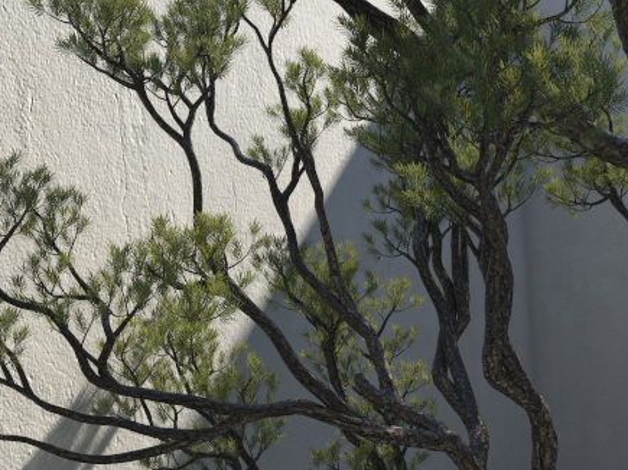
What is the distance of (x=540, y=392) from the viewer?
5947mm

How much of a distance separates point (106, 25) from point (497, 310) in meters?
0.93

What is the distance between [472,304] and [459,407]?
2.41 meters

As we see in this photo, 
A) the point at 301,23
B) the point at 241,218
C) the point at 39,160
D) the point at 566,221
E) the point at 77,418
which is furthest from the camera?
the point at 566,221

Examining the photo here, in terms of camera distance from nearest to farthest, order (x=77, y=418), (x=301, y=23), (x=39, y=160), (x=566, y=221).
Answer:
(x=77, y=418), (x=39, y=160), (x=301, y=23), (x=566, y=221)

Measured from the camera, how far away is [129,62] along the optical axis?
2.74m

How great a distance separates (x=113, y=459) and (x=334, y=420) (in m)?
0.47

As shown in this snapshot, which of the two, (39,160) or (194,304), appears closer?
(194,304)

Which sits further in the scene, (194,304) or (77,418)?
(77,418)

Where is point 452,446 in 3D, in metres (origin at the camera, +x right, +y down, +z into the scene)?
(0.31, 0.48, 2.87)

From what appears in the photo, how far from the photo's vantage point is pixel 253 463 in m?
3.38

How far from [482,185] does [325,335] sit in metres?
1.22

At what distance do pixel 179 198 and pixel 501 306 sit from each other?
1590mm

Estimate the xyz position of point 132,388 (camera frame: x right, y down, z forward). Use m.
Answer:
(-0.38, 0.32, 2.68)

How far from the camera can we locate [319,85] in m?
4.52

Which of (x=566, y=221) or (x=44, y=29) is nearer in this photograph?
(x=44, y=29)

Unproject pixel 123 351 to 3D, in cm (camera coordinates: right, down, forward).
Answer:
(-48, 29, 324)

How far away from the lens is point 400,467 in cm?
337

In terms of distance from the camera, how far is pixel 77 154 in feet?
11.4

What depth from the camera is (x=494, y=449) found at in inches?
219

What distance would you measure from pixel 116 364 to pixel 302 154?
0.89m

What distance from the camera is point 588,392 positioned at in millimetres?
5817

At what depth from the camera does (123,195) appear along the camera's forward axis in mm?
3623
